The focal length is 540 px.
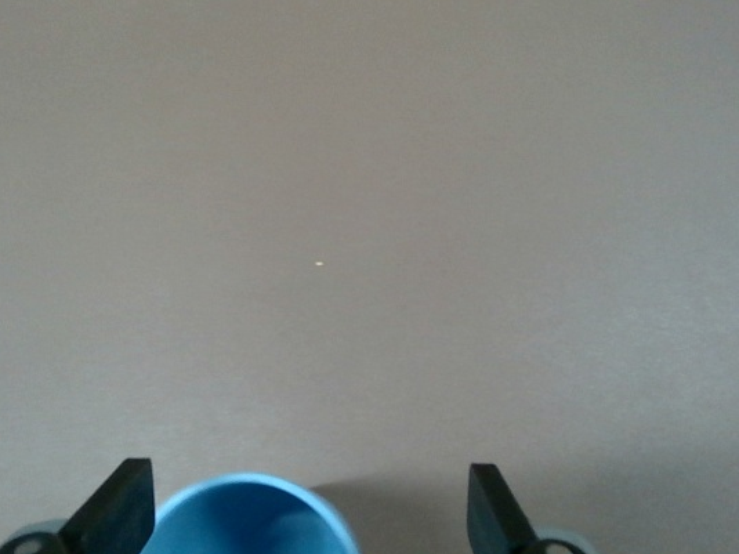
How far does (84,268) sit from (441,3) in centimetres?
28.7

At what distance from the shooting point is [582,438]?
0.874ft

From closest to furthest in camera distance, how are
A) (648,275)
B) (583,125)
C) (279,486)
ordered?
1. (279,486)
2. (648,275)
3. (583,125)

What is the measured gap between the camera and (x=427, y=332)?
0.287m

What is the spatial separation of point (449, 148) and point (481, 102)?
3.9 centimetres

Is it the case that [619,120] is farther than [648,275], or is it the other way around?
[619,120]

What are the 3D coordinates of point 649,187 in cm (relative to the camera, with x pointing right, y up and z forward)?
(16.1, 5.2, 31.5)

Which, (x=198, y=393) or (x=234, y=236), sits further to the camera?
(x=234, y=236)

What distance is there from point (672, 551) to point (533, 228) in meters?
0.172

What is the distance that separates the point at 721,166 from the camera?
1.047 feet

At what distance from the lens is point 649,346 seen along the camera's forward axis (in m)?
0.282

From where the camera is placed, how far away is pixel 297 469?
0.864 feet

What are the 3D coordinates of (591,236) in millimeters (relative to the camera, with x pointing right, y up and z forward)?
(124, 22, 305)

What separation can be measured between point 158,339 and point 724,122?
35.4 cm

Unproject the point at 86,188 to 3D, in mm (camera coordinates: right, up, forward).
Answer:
(-175, 55, 323)

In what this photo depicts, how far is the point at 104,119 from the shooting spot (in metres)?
0.341

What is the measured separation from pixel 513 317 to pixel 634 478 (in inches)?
3.78

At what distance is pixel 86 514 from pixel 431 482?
0.178 m

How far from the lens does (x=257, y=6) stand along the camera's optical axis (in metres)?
0.372

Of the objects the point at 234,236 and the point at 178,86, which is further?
the point at 178,86

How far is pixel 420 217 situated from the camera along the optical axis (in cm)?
31.1

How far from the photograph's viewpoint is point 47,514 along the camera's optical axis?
0.257 metres

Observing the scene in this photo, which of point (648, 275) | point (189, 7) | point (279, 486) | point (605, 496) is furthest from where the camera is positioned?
point (189, 7)
